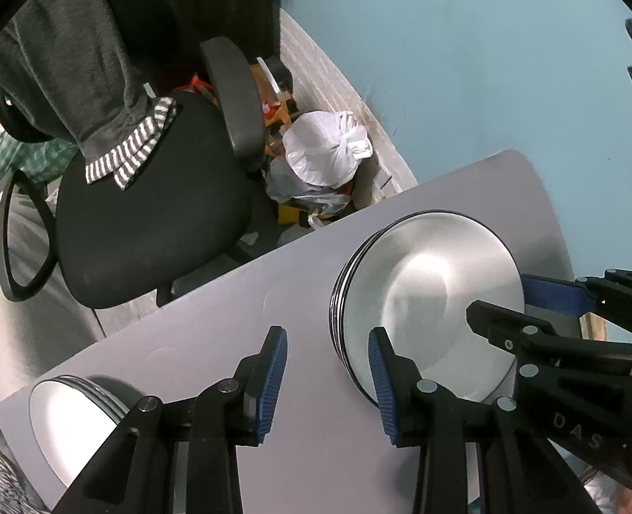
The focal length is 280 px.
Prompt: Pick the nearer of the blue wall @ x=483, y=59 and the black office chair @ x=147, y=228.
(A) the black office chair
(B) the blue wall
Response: B

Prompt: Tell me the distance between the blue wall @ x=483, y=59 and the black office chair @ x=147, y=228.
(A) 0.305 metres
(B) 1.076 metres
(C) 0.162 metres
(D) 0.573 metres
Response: D

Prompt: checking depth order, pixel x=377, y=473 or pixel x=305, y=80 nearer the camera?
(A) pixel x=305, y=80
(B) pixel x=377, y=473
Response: B

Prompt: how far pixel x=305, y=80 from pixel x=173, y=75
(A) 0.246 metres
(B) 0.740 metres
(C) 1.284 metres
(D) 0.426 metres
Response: D

